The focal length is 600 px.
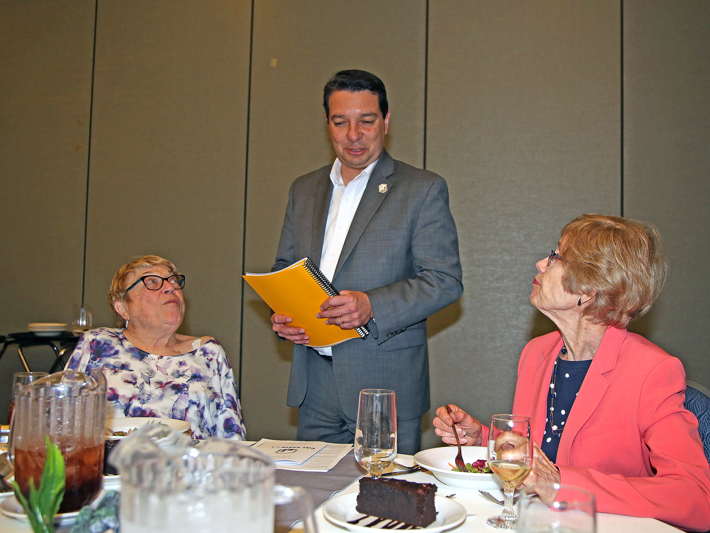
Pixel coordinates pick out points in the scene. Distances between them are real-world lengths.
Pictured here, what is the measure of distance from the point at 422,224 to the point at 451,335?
1.99m

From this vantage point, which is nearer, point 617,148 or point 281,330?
point 281,330

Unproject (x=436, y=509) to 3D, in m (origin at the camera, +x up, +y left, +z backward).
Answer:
(-0.45, -0.15, -1.10)

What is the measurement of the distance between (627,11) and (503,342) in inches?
93.5

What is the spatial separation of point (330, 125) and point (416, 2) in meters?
2.26

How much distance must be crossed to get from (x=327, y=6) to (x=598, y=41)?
1.93 meters

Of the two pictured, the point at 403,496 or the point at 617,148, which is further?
the point at 617,148

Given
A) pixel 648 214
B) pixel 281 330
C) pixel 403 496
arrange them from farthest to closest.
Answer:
1. pixel 648 214
2. pixel 281 330
3. pixel 403 496

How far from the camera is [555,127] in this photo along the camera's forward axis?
4067 millimetres

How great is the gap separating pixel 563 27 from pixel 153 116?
309 cm

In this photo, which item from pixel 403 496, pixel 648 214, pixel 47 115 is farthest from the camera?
pixel 47 115

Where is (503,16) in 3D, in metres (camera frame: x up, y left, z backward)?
(1.74, -1.04, -4.16)

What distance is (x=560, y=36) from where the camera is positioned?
4062 millimetres

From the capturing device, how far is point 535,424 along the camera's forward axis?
164 cm

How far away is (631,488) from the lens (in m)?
1.15

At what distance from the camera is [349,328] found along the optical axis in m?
2.14

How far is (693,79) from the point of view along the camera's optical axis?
390 cm

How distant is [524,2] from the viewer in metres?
4.13

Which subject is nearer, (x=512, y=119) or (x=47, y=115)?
(x=512, y=119)

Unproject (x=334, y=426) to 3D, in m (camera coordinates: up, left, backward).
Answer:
(-0.61, 0.08, -2.29)

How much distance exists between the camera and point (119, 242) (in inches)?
185

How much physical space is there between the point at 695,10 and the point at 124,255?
14.4 ft

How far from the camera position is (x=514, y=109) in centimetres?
414
